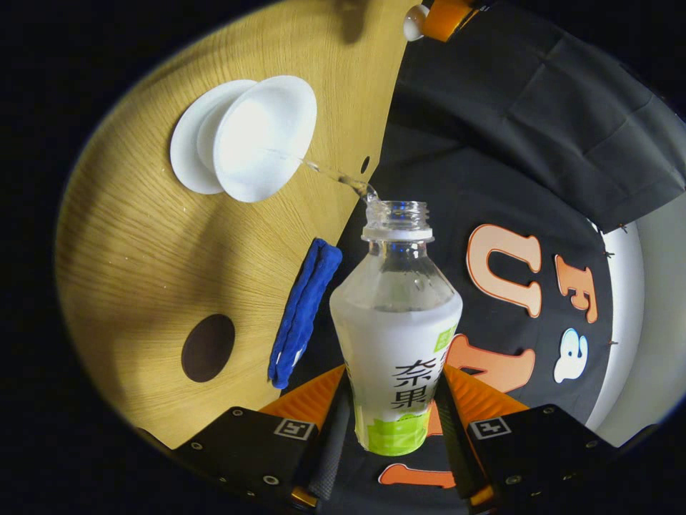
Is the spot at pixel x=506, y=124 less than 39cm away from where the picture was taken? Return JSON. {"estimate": false}
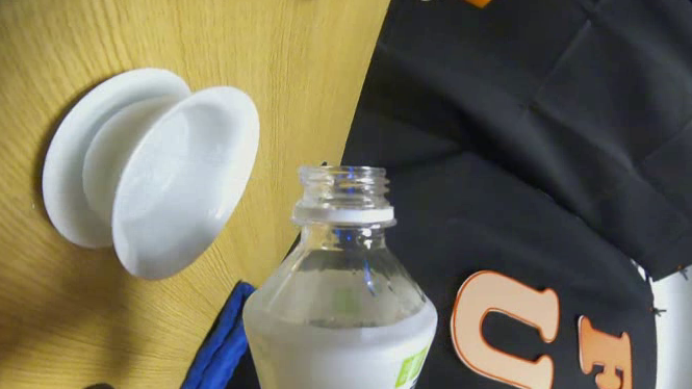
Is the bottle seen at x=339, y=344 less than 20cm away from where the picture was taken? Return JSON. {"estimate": true}
